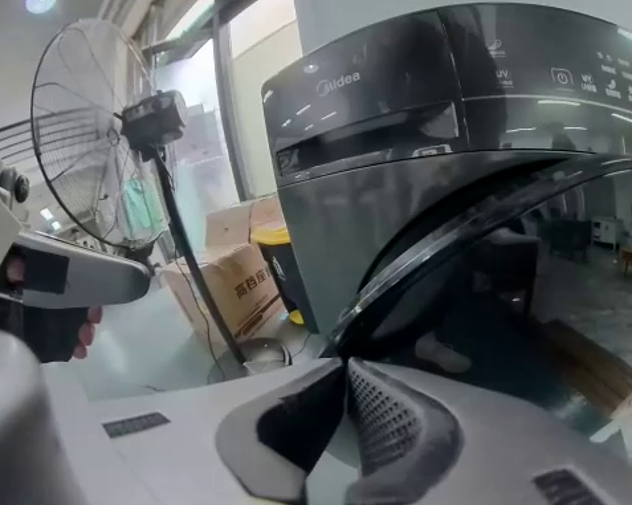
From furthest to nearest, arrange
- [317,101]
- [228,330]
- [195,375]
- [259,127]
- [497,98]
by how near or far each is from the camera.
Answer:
1. [259,127]
2. [195,375]
3. [228,330]
4. [317,101]
5. [497,98]

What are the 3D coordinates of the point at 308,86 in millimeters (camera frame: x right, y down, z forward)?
(-13, -172, 177)

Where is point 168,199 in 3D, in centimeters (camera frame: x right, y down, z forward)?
(-52.4, -18.5, 63.4)

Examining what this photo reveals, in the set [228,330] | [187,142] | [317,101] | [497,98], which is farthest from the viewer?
[187,142]

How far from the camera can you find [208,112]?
5.440ft

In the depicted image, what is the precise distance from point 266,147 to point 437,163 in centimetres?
166.5

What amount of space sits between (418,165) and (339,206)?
0.289 ft

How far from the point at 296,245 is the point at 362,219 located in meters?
0.104

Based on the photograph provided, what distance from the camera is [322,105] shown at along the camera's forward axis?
175 mm

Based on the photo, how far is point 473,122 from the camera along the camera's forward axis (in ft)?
0.361

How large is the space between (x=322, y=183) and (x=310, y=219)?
0.153ft

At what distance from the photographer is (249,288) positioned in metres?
1.215

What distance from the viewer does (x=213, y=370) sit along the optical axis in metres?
0.916

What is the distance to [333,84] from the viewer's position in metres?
0.161

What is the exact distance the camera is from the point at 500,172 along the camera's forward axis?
0.112 m

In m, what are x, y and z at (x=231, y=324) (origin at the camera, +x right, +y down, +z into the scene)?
(-0.494, 0.406, 1.097)

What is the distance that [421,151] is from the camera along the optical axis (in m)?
0.142

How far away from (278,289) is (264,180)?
978 millimetres

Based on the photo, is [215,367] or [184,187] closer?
[215,367]

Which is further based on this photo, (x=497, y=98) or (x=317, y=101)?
(x=317, y=101)

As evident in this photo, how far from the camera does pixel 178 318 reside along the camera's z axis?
1602 mm

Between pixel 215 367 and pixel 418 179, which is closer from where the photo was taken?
pixel 418 179

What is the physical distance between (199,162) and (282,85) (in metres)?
2.283
